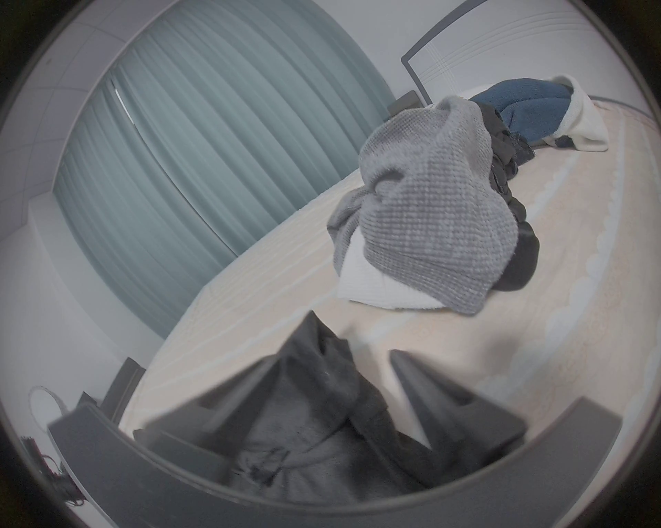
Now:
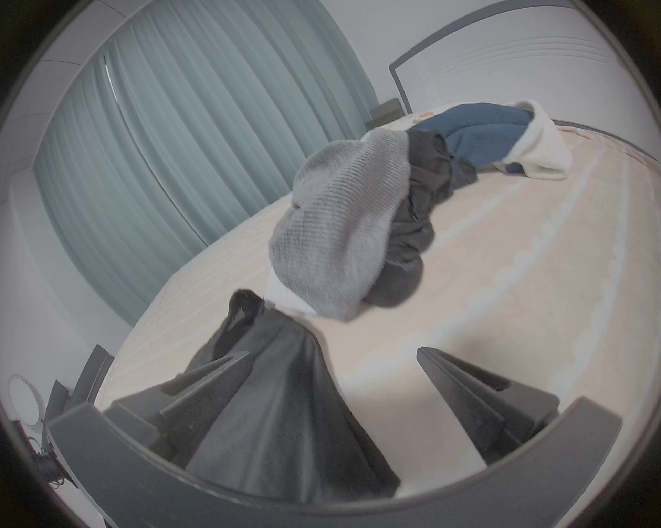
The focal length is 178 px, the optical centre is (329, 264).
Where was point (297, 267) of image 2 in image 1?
[425, 239]
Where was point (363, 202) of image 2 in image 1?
[478, 161]
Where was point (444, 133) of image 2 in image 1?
[498, 108]
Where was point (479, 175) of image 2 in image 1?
[535, 151]
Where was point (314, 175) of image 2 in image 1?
[390, 144]
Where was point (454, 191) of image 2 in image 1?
[519, 166]
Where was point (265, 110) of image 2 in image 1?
[284, 117]
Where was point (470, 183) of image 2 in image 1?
[530, 158]
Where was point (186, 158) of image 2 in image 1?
[209, 171]
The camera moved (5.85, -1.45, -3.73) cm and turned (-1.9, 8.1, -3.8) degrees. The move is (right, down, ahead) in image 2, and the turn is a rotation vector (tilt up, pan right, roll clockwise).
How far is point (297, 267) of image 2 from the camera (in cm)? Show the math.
In image 1: (425, 239)
Lens distortion: too large to triangulate
Depth by eye ~ 12.4 cm
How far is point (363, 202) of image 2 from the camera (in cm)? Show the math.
In image 1: (478, 161)
Lens distortion: too large to triangulate
Depth by eye ~ 12.7 cm
